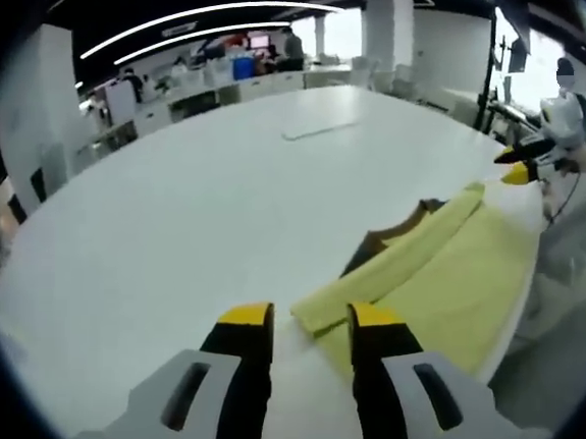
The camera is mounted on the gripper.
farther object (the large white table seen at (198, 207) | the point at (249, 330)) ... The large white table seen at (198, 207).
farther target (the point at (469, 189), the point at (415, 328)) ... The point at (469, 189).
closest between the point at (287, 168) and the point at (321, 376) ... The point at (321, 376).
